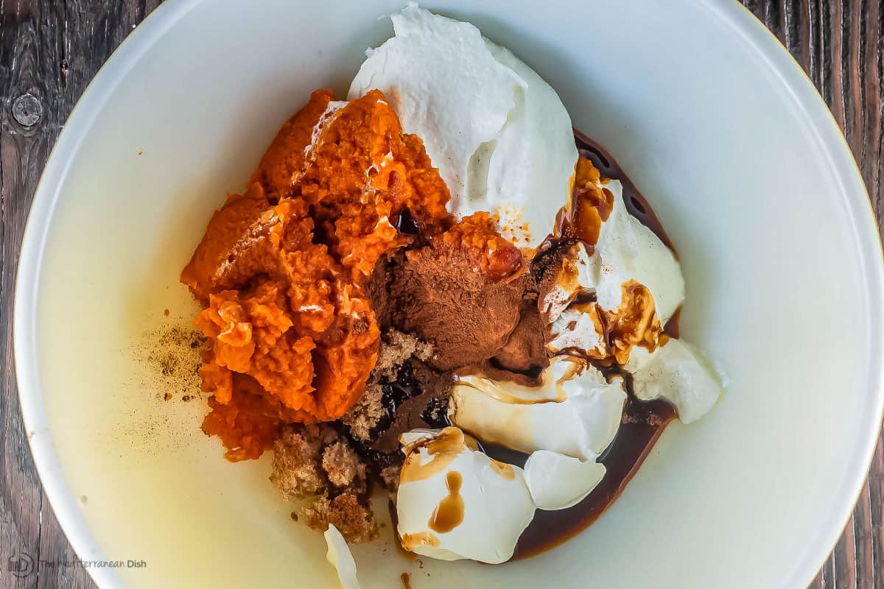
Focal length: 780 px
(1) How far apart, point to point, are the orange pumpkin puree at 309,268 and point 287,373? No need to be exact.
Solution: 3 cm
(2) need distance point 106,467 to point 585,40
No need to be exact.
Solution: 18 cm
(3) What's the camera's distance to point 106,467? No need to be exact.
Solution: 21 cm
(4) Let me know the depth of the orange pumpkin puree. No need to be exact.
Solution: 22 cm
